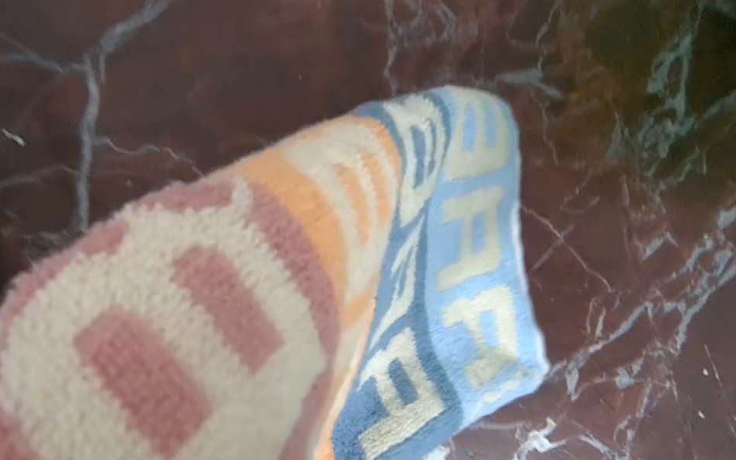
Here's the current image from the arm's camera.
- Estimate the distance that separates point (688, 197) and point (732, 113). Use millimetres. Answer in JSON.
- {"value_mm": 40}
- For point (688, 197) and point (500, 155), which is farther from the camera? Answer in JSON.
- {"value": "point (688, 197)"}
- Give me the depth of point (568, 457). Use millimetres. Answer in JSON.
- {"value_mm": 275}
- Estimate the distance from the camera to point (720, 316). Use millimetres. Answer in JSON.
- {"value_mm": 291}
